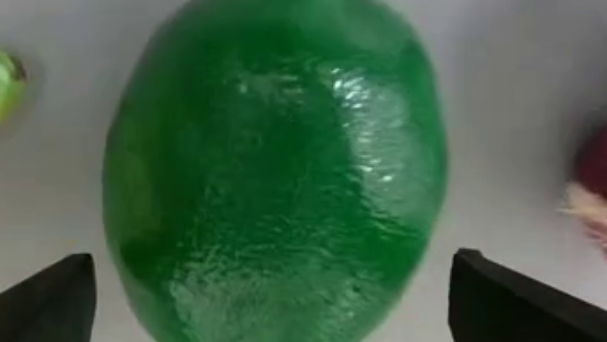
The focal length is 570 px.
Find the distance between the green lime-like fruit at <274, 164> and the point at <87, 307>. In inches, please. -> 1.6
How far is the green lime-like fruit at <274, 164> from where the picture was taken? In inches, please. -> 3.6
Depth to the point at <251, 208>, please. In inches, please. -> 3.6
